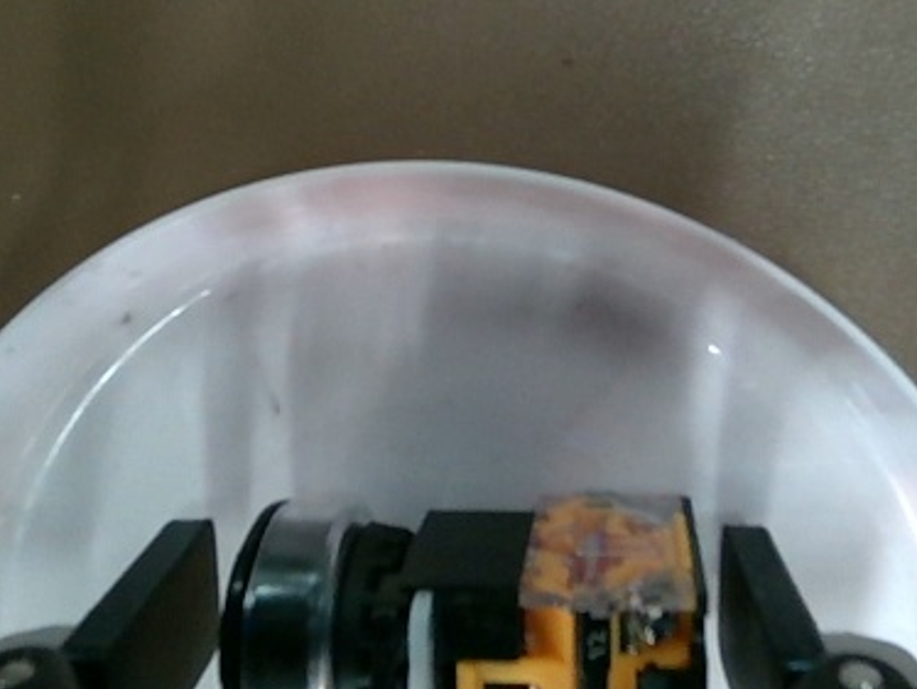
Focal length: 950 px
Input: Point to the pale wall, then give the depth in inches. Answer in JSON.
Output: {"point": null, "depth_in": null}
Input: Where in the image do you see a plate, and how far from the camera (in inches)? Answer in JSON.
Output: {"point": [489, 310], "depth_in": 5.9}
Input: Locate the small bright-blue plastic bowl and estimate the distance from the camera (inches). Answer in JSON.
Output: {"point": null, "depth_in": null}
Input: What's the distance from the claw tips to the switch at pixel column 560, row 653 in inches? Answer in JSON.
Output: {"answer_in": 1.7}
